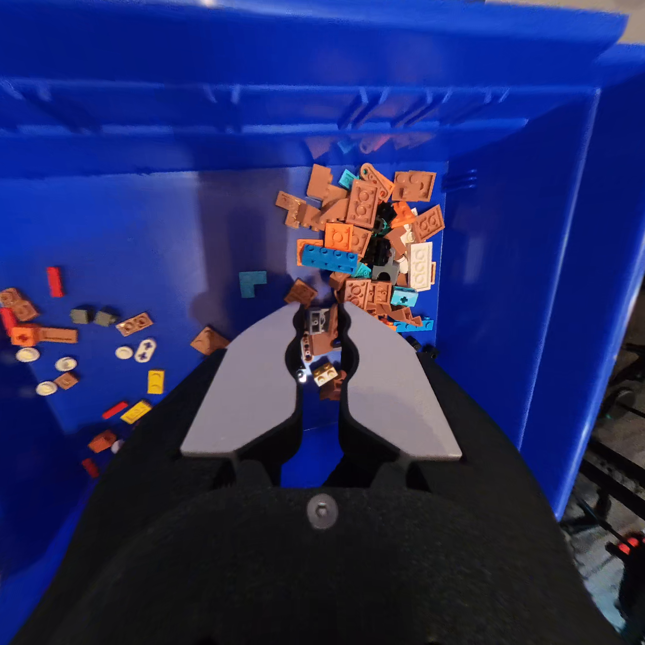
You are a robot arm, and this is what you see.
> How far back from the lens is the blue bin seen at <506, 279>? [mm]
150 mm
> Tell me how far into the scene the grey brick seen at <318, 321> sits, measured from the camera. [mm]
176 mm
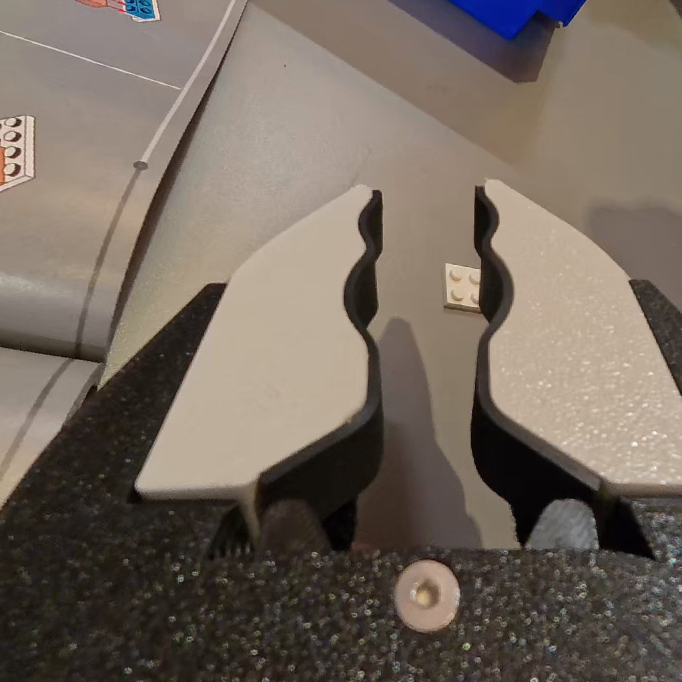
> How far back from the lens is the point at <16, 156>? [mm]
135 mm
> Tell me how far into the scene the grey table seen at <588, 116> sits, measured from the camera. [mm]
256 mm
